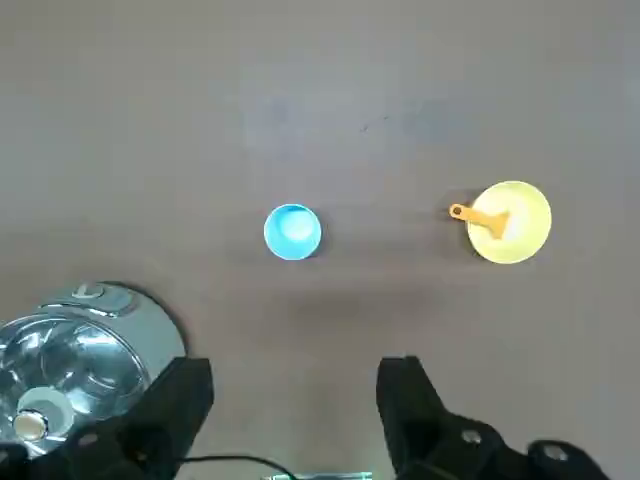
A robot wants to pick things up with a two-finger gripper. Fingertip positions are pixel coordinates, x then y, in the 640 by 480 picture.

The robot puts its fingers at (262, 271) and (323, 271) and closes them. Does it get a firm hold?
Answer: No

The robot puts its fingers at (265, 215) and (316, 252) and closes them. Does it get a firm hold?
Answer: Yes

